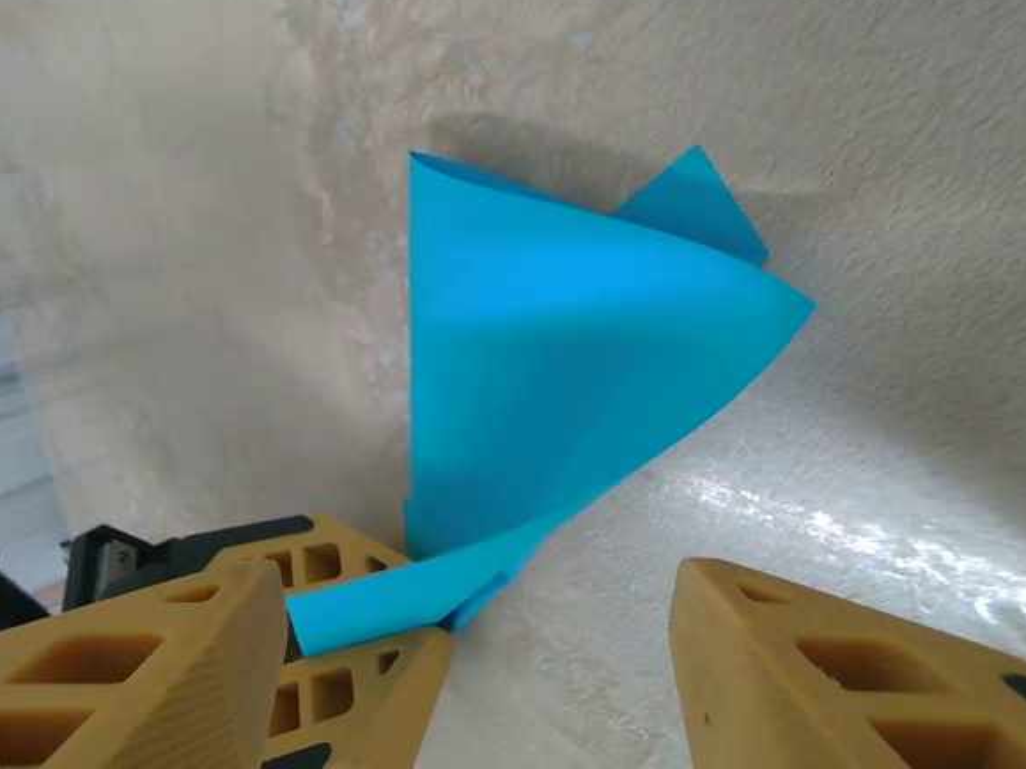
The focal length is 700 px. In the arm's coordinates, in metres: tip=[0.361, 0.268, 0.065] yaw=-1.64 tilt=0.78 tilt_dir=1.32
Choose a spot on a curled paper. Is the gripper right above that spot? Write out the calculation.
Curled paper: at (567, 326)
Going straight down, the gripper lands at: (674, 457)
Gap right in the picture ≈ -0.020 m
Gap up in the picture ≈ 0.023 m
Picture right, in the arm's axes = (cos(yaw), sin(yaw)) = (cos(-1.64), sin(-1.64)) = (-0.069, -0.998)
Picture up, in the arm's axes = (-sin(yaw), cos(yaw)) = (0.998, -0.069)
Move = gap right · picture right + gap up · picture up = -0.020 · (-0.069, -0.998) + 0.023 · (0.998, -0.069) = (0.024, 0.018) m
Target = tip + move = (0.361, 0.268) + (0.024, 0.018) = (0.385, 0.286) m
Distance to move = √(0.024² + 0.018²) = 0.030 m
Lined up (within 0.02 m)? 0.030 ≥ 0.02, so no
